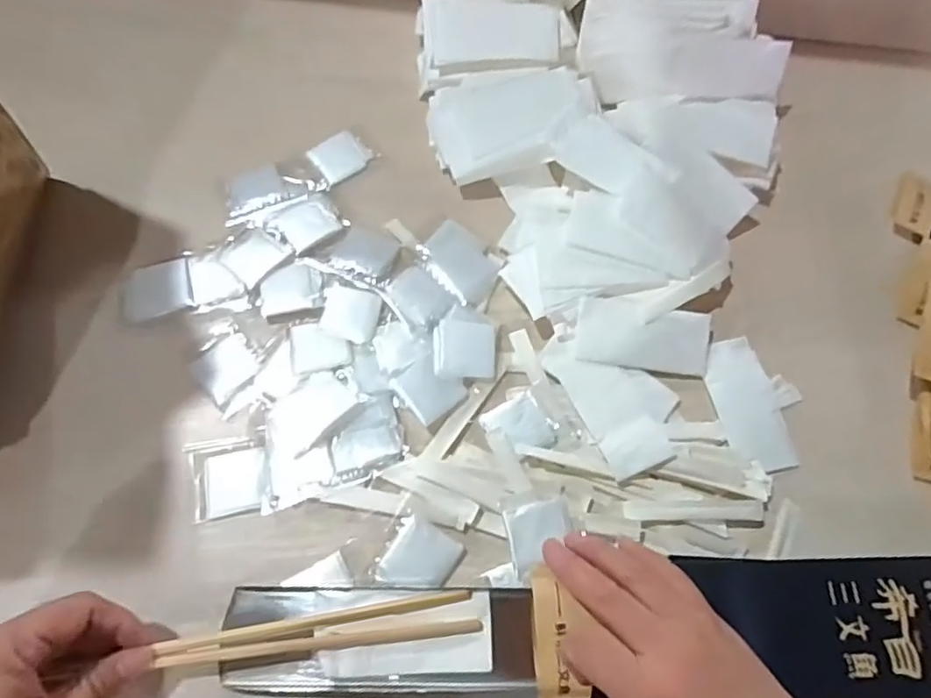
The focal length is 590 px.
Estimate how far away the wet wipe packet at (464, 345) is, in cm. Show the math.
Opposite edges: (433, 348), (495, 348)
Physical span ≈ 4.3 cm
Apparent span = 495 − 433 = 62 px
Distance from the camera = focal length × physical span ÷ apparent span = 590 × 4.3 ÷ 62 = 40.9 cm
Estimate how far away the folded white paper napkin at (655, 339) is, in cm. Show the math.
Opposite edges: (576, 324), (709, 344)
Physical span ≈ 9.6 cm
Apparent span = √((709 − 576)² + (344 − 324)²) = 134 px
Distance from the camera = focal length × physical span ÷ apparent span = 590 × 9.6 ÷ 134 = 42.3 cm
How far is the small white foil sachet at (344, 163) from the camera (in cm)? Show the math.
Opposite edges: (324, 180), (372, 151)
Physical span ≈ 4.6 cm
Apparent span = √((372 − 324)² + (180 − 151)²) = 56 px
Distance from the camera = focal length × physical span ÷ apparent span = 590 × 4.6 ÷ 56 = 48.5 cm
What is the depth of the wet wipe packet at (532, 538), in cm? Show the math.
Opposite edges: (514, 508), (527, 579)
Physical span ≈ 4.5 cm
Apparent span = √((527 − 514)² + (579 − 508)²) = 72 px
Distance from the camera = focal length × physical span ÷ apparent span = 590 × 4.5 ÷ 72 = 36.9 cm
